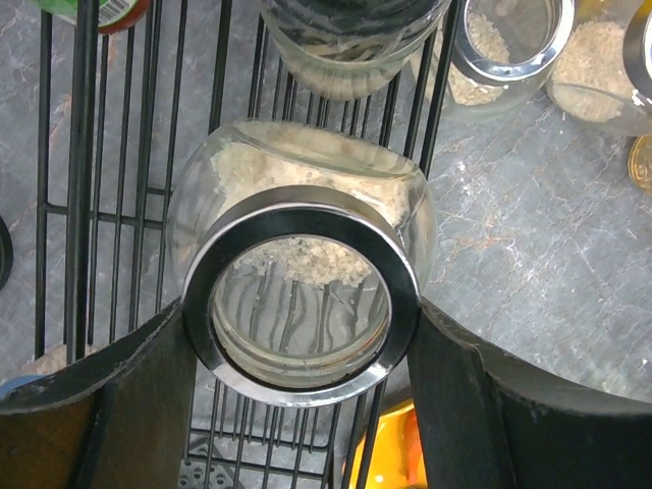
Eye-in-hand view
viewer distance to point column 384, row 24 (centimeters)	12
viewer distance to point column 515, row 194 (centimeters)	37
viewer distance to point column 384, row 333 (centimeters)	13
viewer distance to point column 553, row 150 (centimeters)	36
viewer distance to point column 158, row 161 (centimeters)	36
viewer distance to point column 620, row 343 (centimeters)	39
